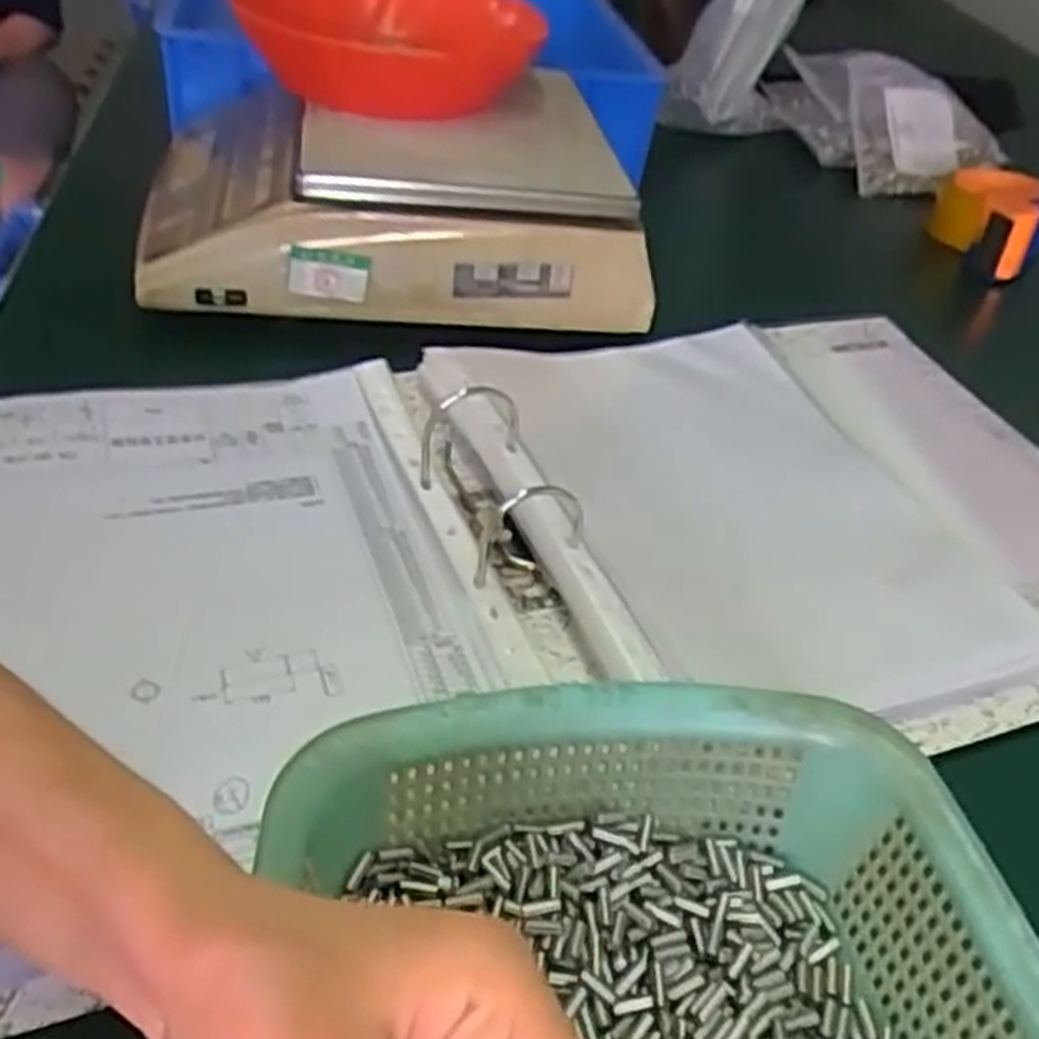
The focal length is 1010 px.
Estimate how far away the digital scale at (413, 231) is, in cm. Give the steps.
Endpoints: (141, 215), (646, 238)
True span ≈ 34.1 cm
Span in pixels = sqrt((646 - 141)^2 + (238 - 215)^2) = 506 px
Distance = focal length * true span / span in pixels = 1010 * 34.1 / 506 = 68.1 cm
